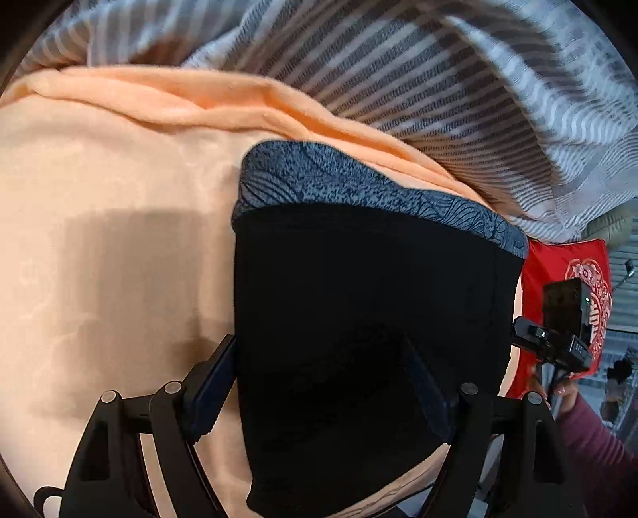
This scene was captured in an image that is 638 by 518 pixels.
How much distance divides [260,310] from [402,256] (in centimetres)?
8.4

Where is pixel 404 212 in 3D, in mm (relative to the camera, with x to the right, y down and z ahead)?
(51, -36, 144)

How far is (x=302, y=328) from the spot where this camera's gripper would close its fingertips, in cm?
1.9

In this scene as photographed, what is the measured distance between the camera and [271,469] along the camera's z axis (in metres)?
0.10

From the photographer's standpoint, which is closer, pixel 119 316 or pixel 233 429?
pixel 119 316

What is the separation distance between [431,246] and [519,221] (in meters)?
0.35

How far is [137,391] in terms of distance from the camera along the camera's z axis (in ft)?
0.33

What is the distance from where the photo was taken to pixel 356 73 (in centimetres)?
11.9

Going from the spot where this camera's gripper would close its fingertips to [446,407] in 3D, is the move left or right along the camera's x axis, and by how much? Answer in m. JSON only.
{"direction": "right", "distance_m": 0.040}

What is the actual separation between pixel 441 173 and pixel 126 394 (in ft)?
1.08

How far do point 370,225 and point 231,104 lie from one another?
111mm

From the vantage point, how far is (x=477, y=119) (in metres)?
0.14

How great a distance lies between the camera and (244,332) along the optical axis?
0.361 feet

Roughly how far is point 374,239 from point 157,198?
12.4 cm

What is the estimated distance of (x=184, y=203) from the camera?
0.402ft

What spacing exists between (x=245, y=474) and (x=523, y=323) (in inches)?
12.38

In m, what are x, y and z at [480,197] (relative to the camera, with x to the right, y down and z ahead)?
(0.223, -0.104, 0.288)

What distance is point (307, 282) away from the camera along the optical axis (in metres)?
0.12

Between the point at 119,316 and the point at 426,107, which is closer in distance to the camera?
the point at 119,316

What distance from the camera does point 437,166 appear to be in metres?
0.23

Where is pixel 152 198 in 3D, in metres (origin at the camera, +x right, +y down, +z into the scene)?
(-0.094, -0.041, 0.110)

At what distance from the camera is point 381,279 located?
0.13m

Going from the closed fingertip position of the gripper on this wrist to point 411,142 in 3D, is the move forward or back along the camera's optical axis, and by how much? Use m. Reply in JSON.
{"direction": "forward", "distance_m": 0.063}

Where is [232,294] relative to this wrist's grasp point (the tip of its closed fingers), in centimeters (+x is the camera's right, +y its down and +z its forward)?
(-5.4, -2.1, 1.4)
